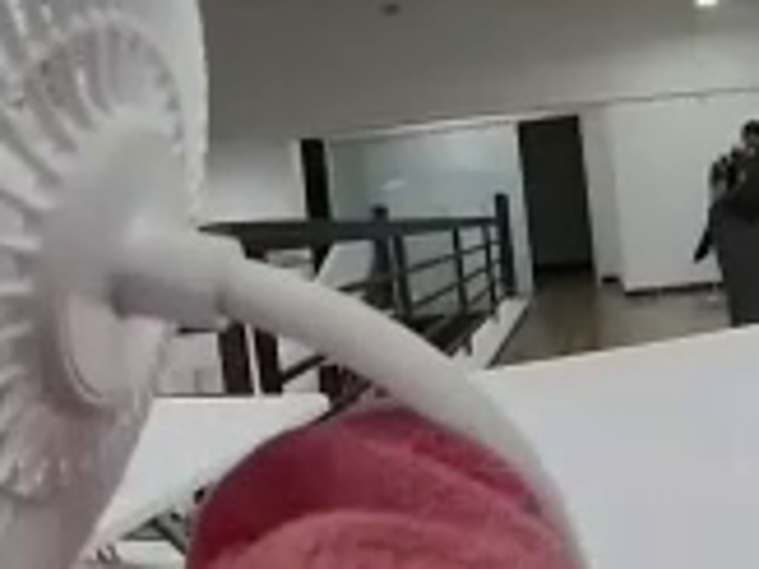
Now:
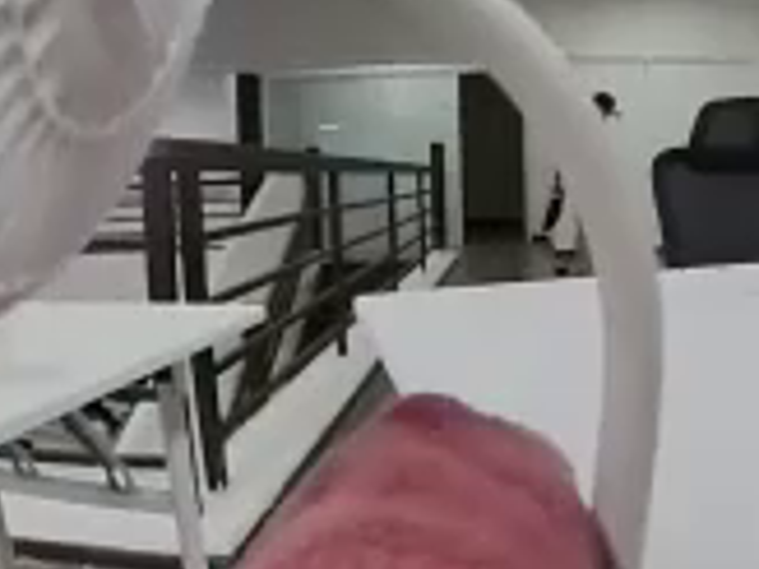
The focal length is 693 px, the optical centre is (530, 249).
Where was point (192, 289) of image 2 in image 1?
[265, 378]
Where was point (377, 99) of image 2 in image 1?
[439, 153]
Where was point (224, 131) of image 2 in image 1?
[292, 206]
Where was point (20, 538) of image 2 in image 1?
out of view
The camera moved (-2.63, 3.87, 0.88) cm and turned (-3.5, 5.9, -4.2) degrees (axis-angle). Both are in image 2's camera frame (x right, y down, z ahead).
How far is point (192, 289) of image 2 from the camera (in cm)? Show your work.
Same point in image 1: (265, 378)
Lens distortion: too large to triangulate
Depth ≈ 159.6 cm
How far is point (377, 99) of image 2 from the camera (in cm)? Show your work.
Same point in image 1: (439, 153)
Lens distortion: small
Corrected for the turn = (439, 153) rotated by (3.5, -5.9, 4.2) degrees = (373, 98)
Shift in x = 373 - 377 = -4 px, too small to triangulate
Depth ≈ 559.9 cm
